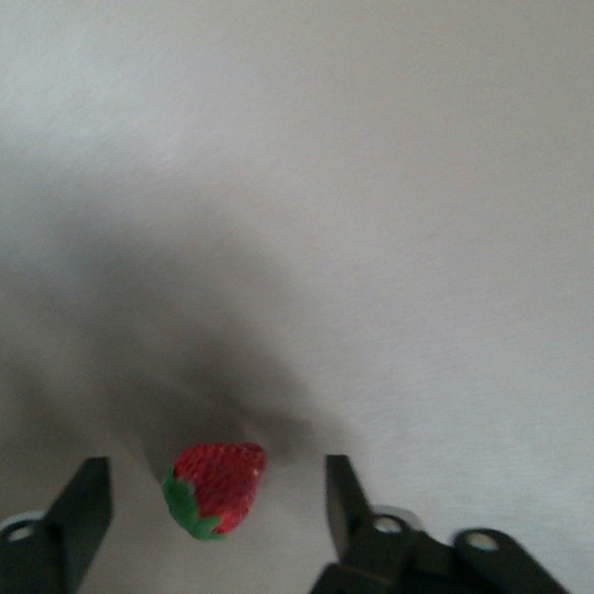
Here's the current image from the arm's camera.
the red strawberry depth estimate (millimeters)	157
